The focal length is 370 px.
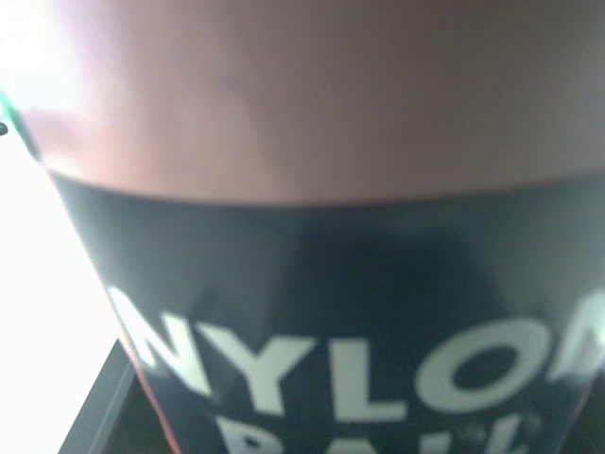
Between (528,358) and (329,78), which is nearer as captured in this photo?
(329,78)

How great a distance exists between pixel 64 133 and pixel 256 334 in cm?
4.6

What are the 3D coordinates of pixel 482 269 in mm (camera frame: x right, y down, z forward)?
(26, 6, 54)

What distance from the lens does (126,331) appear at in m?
0.080

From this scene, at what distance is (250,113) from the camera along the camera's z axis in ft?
0.159

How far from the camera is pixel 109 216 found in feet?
0.207

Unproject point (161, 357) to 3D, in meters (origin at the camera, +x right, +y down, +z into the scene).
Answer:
(-0.030, 0.028, 0.078)

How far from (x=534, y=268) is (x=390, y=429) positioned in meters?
0.042

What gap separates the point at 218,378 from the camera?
0.074 metres

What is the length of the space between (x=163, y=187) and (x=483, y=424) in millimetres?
75

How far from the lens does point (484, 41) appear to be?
1.67 inches

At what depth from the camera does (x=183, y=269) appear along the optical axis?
6.2 cm

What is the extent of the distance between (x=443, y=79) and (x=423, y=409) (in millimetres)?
58

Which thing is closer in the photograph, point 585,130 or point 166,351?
point 585,130

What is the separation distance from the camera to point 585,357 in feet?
0.230

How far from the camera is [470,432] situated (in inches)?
2.91

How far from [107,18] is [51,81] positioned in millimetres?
17

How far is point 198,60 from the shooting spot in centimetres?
4.6

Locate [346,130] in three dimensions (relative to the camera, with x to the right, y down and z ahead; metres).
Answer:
(0.006, -0.012, 0.048)
